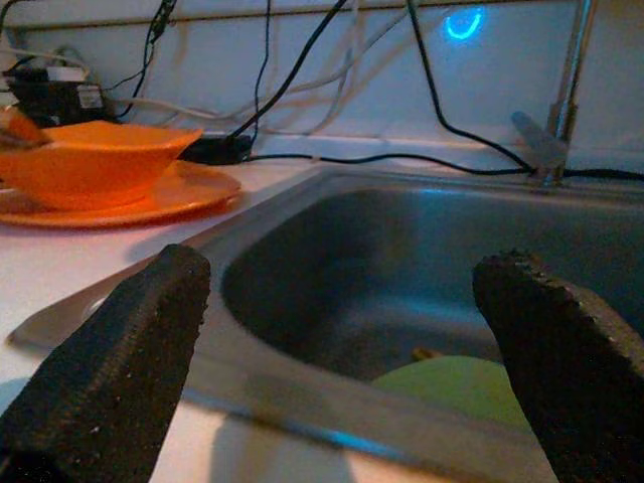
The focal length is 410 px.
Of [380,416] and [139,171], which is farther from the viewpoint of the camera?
[139,171]

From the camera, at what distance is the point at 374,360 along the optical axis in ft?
1.400

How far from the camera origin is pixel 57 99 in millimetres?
598

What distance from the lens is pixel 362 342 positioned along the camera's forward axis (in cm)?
45.1

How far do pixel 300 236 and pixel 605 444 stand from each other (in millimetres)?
315

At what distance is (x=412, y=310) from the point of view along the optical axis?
1.560 ft

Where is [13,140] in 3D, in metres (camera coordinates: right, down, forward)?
(-0.200, -0.060, 0.259)

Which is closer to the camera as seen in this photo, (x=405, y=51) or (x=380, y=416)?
(x=380, y=416)

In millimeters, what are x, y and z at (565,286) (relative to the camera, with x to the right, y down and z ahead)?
(44, 10, 74)

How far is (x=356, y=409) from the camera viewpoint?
132mm

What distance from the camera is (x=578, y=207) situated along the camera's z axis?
0.414m

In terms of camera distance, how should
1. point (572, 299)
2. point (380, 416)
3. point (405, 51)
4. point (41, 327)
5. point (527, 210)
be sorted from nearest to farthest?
1. point (572, 299)
2. point (380, 416)
3. point (41, 327)
4. point (527, 210)
5. point (405, 51)

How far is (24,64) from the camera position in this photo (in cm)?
65.6

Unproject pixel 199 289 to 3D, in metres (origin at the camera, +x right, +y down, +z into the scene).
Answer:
(-0.027, 0.012, 0.089)

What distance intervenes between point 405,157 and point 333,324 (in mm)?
244

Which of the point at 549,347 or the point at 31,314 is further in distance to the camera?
the point at 31,314

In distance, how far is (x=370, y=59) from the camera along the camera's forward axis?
0.512 meters

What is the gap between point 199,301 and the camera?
0.089 m

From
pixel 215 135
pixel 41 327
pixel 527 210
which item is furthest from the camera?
pixel 215 135

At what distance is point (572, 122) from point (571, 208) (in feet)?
0.313

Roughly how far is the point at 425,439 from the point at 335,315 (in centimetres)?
33.3

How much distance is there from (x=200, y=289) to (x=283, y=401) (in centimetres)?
6.5

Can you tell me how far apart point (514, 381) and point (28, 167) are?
0.327m
